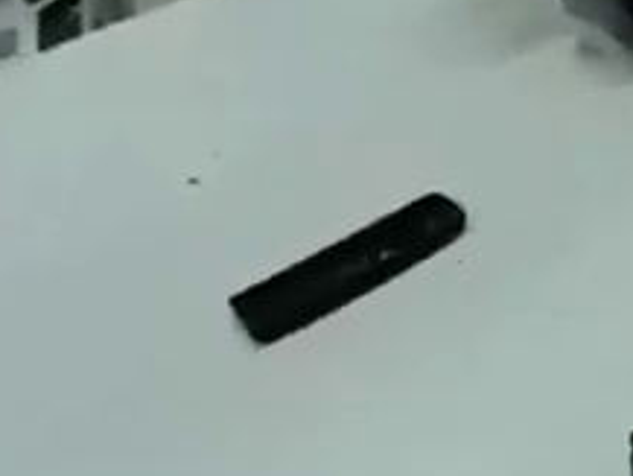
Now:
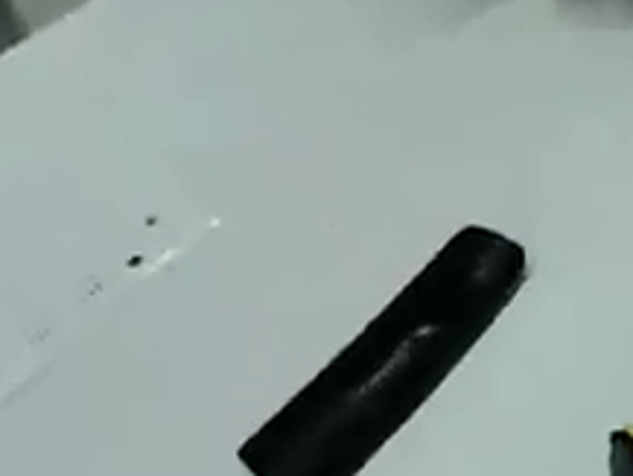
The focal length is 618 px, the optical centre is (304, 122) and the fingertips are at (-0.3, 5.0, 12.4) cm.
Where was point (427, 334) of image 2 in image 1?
[386, 256]
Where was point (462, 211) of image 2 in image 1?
[438, 188]
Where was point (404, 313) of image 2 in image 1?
[370, 239]
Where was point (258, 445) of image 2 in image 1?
[245, 297]
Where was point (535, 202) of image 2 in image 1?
[493, 192]
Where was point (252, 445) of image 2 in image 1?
[240, 297]
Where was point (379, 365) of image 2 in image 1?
[343, 266]
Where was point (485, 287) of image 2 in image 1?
[431, 234]
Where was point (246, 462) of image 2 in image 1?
[233, 306]
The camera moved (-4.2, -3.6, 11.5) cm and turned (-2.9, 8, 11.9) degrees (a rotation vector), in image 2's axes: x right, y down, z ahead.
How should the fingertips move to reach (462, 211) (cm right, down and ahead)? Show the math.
Match in image 1: (438, 188)
Lens distortion: small
With the camera's turn undone = (438, 188) rotated by (2.9, -8, -11.9) degrees = (357, 136)
Disparity in x = 357 - 462 = -105 px
Pixels from centre = 357 - 304 = 53 px
Depth = (focal length * move right - pixels from centre * move ahead) / disparity = (618 * (-4.2) - 53 * 11.5) / (-105) = (-2595.6 - 609.5) / (-105) = -3205.1 / (-105) = 30.5 cm
Right of the camera ~ 8.1 cm
Down from the camera ~ 4.5 cm
From the fingertips = (right, down, depth) - fingertips = (8.1, 4.5, 30.5) - (-0.3, 5.0, 12.4) = (8.4, -0.5, 18.1) cm
Between the fingers? no
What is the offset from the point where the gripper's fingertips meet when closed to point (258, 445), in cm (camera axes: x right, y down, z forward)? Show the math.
Match in image 1: (245, 297)
Lens distortion: too large to triangulate
Depth ~ 22.5 cm
Right of the camera ~ -1.9 cm
Down from the camera ~ 13.0 cm
From the fingertips = (right, down, depth) - fingertips = (-1.9, 13.0, 22.5) - (-0.3, 5.0, 12.4) = (-1.6, 8.0, 10.1) cm
Between the fingers? no
